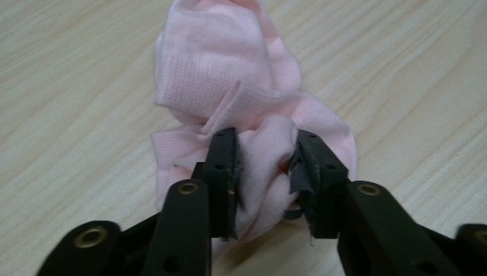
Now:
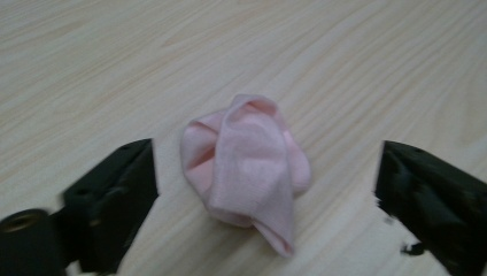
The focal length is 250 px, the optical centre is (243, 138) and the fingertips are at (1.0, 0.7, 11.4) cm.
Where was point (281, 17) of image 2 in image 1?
out of view
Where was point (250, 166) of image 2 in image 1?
[211, 62]
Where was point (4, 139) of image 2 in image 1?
out of view
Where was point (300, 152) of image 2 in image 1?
[290, 57]
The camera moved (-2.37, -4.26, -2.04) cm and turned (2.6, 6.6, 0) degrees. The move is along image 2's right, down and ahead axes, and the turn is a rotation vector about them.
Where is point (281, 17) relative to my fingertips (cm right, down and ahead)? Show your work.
Same point in image 1: out of view, so can't triangulate
Depth ≈ 20.0 cm
Right of the camera = (x - centre x) · depth / focal length = (281 - 243) · 20.0 / 250 = 3.0 cm
Down from the camera = (y - centre y) · depth / focal length = (17 - 138) · 20.0 / 250 = -9.7 cm
Offset = (right, down, depth) - fingertips = (3.0, -9.7, 20.0) - (1.0, 0.7, 11.4) = (2.0, -10.4, 8.6) cm
Is that point where the fingertips would close? no
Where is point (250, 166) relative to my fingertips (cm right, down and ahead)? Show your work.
Same point in image 1: (211, 62)
Lens distortion: small
Without the rotation = (211, 62) rotated by (-2.6, -6.6, 0) degrees = (182, 73)
Parallax in y = 73 - 166 = -93 px
Pixels from centre = 73 - 138 = -65 px
Depth = (focal length · move down - pixels from centre · move ahead) / parallax = (250 · (-4.26) - (-65) · (-2.04)) / (-93) = (-1065 - 132.6) / (-93) = -1197.6 / (-93) = 12.9 cm
Right of the camera = (x - centre x) · depth / focal length = (250 - 243) · 12.9 / 250 = 0.4 cm
Down from the camera = (y - centre y) · depth / focal length = (166 - 138) · 12.9 / 250 = 1.4 cm
Offset = (right, down, depth) - fingertips = (0.4, 1.4, 12.9) - (1.0, 0.7, 11.4) = (-0.6, 0.7, 1.5) cm
Is that point where the fingertips would close? maybe
